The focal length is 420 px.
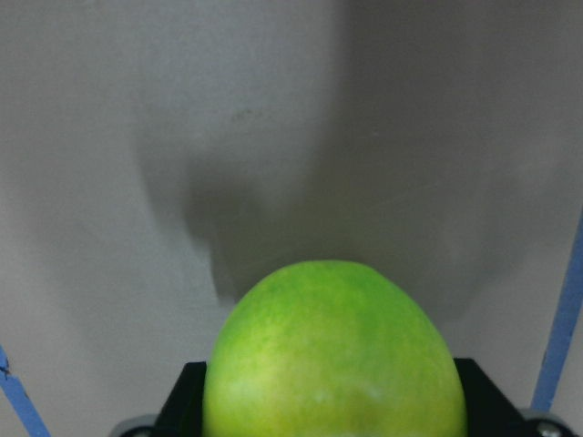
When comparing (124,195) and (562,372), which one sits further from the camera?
(562,372)

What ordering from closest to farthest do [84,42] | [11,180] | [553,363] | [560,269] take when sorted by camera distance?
[84,42], [11,180], [560,269], [553,363]

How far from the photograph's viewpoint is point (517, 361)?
186 mm

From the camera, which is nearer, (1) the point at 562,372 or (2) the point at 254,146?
(2) the point at 254,146

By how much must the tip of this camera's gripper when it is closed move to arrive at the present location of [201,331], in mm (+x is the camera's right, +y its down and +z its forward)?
(-51, -11, 16)

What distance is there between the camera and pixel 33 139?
0.444ft

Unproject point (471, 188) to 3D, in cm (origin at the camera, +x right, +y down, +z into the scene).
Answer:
(6.1, -1.1, 14.5)

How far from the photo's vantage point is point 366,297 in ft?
0.441

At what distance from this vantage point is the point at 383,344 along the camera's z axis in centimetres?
12.3

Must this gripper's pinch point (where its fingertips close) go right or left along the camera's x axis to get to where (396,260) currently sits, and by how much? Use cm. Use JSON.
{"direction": "right", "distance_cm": 2.6}

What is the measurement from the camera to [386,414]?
0.114 metres

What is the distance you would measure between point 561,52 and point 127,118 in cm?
13.3

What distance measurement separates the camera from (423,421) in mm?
114

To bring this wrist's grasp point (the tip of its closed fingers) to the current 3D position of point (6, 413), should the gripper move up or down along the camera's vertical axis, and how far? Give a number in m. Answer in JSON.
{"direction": "down", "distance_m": 0.035}

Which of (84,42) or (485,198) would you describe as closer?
(84,42)

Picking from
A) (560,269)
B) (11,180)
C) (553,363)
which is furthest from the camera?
(553,363)

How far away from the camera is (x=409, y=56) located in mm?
125

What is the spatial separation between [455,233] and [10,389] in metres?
0.205

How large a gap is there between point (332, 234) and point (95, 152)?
8.5 centimetres

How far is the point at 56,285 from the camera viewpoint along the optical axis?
0.536 ft

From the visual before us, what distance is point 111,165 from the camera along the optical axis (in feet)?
0.459

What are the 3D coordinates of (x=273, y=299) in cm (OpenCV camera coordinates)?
(-0.7, 2.6, 13.6)

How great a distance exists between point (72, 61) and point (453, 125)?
0.118m

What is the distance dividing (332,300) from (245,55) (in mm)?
78

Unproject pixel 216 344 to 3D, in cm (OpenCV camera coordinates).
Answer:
(-2.6, 4.2, 14.4)

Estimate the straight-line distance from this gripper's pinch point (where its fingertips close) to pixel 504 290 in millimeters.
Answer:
77
